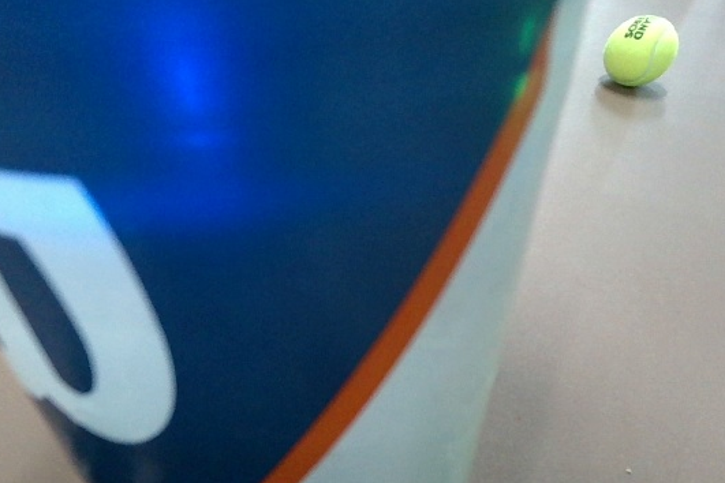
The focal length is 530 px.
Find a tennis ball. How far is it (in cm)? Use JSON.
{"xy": [642, 47], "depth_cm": 54.3}
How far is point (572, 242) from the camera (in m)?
0.362
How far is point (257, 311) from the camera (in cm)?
5.2
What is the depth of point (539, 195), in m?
0.404
